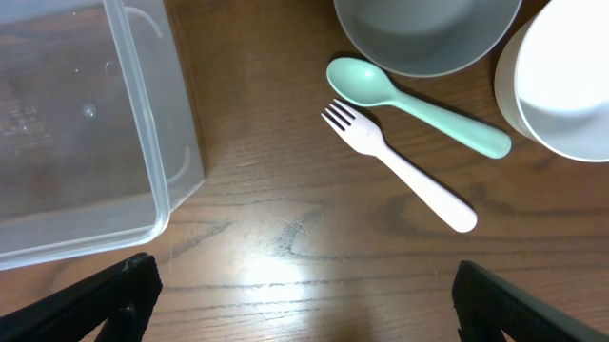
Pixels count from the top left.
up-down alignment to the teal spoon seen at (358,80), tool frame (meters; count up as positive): 0.035
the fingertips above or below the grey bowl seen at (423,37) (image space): below
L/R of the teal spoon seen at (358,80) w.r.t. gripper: right
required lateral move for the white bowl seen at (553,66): right
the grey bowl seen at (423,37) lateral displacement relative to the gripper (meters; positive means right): 0.094
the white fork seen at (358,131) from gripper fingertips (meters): 0.172
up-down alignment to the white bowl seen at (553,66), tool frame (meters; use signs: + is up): 0.045
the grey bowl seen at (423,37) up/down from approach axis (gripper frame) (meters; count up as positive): 0.066
